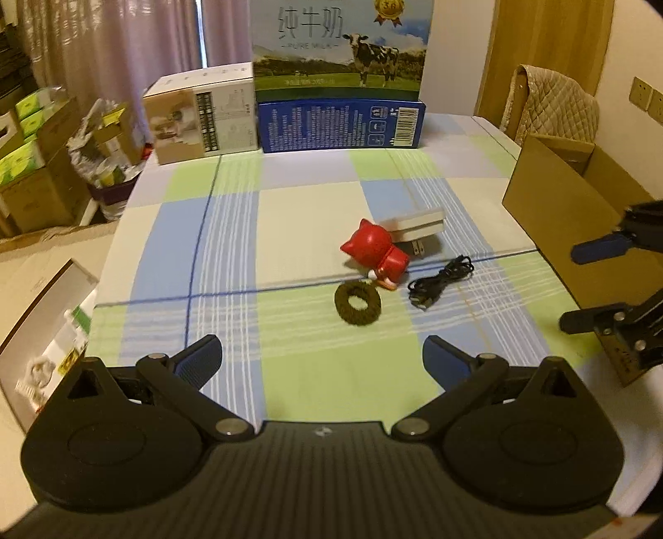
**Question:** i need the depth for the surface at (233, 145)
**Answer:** 18.4 inches.

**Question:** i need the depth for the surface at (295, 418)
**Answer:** 8.6 inches.

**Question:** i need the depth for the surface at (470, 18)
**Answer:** 21.6 inches.

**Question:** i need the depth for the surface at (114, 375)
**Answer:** 3.0 inches.

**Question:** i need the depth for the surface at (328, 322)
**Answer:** 11.0 inches.

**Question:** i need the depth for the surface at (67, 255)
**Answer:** 26.7 inches.

